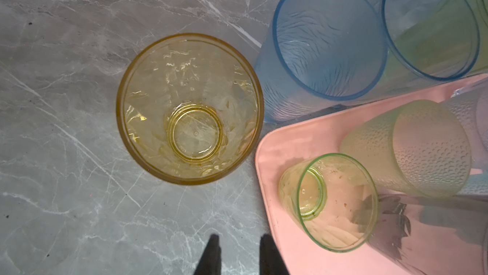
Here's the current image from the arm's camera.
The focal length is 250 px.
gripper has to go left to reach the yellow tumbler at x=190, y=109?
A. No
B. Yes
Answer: B. Yes
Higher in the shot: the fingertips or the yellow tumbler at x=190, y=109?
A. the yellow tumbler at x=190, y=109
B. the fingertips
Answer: A. the yellow tumbler at x=190, y=109
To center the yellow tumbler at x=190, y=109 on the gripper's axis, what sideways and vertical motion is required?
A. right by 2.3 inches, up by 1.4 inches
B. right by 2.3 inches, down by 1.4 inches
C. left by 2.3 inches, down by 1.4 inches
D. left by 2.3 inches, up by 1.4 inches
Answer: C. left by 2.3 inches, down by 1.4 inches
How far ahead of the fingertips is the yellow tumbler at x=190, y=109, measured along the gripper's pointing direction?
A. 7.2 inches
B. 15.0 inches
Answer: A. 7.2 inches
